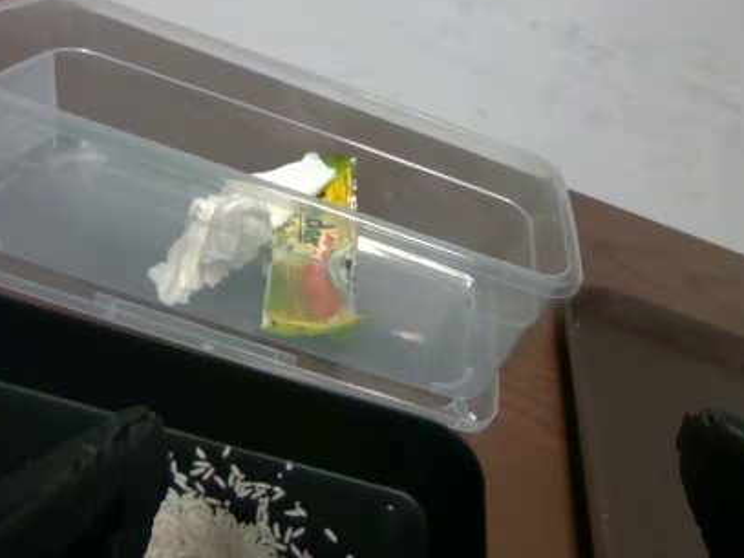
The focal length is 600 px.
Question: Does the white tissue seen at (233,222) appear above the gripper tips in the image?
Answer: Yes.

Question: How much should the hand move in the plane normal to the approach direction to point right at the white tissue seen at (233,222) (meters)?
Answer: Left by 0.084 m; down by 0.041 m.

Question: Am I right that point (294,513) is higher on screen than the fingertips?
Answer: No.

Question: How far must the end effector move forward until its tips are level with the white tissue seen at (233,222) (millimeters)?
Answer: 167 mm.

